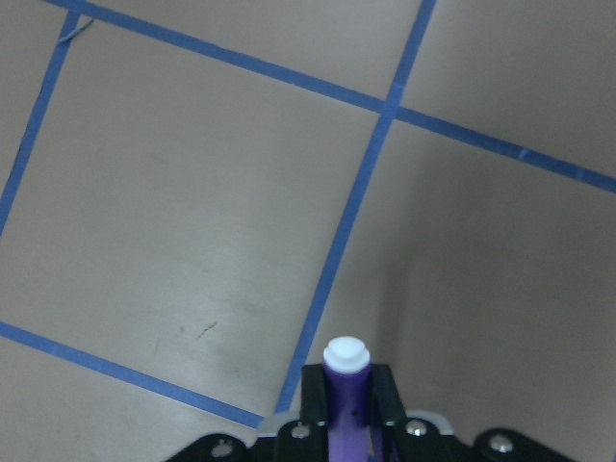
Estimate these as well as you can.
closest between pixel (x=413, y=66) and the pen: pen
